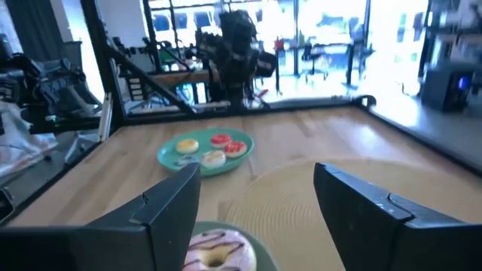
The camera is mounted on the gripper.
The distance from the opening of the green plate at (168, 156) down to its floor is 2 cm.
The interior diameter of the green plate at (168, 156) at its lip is 18 cm.
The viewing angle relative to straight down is 67°.
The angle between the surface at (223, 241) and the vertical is 82°.
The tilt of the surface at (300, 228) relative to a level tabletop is 1°.
